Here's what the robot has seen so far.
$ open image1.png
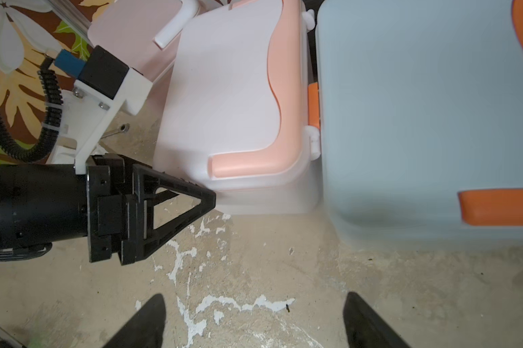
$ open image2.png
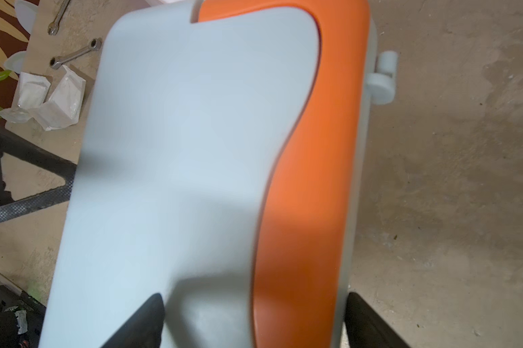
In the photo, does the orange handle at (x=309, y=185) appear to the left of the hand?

No

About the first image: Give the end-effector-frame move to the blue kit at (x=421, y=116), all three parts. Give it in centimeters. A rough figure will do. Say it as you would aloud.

Right eleven centimetres, then up five centimetres, then forward nine centimetres

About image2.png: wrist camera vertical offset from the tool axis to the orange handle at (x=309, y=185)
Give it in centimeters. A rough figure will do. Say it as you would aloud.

Up five centimetres

